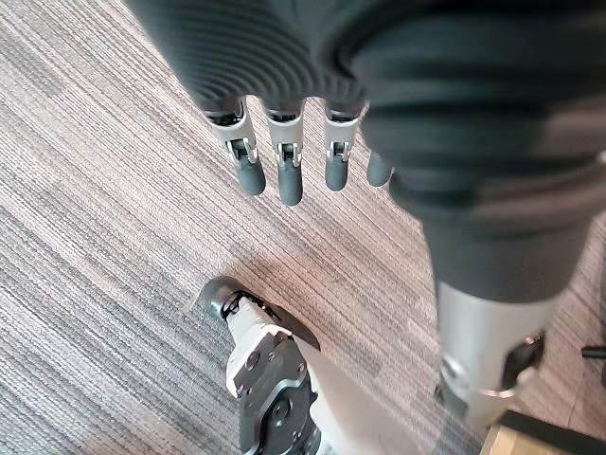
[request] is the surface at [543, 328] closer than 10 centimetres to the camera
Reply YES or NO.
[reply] YES
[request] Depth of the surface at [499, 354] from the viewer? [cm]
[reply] 6.6
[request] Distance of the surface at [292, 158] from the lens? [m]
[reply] 0.150
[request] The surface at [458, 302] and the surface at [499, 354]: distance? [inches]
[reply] 0.6
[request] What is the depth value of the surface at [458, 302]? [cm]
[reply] 6.4
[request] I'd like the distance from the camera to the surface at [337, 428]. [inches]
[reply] 5.7
